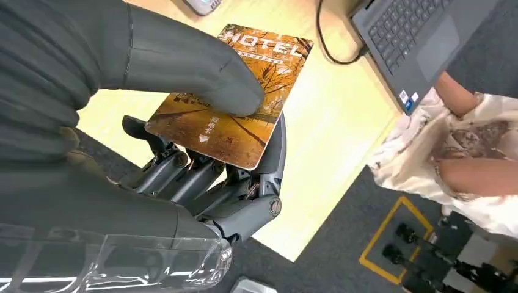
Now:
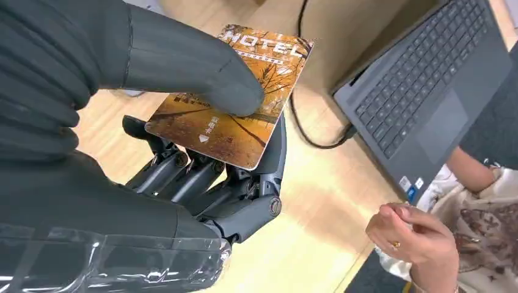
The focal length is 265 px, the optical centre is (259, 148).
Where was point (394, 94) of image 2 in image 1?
[401, 17]
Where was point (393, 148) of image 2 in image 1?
[396, 66]
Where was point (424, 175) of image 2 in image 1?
[419, 90]
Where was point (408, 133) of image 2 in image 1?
[409, 53]
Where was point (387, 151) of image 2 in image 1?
[391, 68]
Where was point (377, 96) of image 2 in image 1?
[387, 19]
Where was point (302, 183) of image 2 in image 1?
[324, 94]
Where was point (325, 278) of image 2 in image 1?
[339, 172]
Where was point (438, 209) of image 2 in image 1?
[426, 130]
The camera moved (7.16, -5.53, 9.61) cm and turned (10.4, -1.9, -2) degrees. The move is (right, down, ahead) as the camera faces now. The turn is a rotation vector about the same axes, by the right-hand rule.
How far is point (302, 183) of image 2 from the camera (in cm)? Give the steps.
Match in image 1: (324, 94)
Lens distortion: small
With the camera's turn undone = (324, 94) rotated by (-10.4, 1.9, 2) degrees = (333, 145)
Disparity in y = 145 − 183 = -38 px
Pixels from centre = 145 − 148 = -3 px
Depth = (focal length × move down − pixels from centre × move ahead) / disparity = (265 × (-5.53) − (-3) × 9.61) / (-38) = (-1465.45 − (-28.83)) / (-38) = -1436.62 / (-38) = 37.8 cm
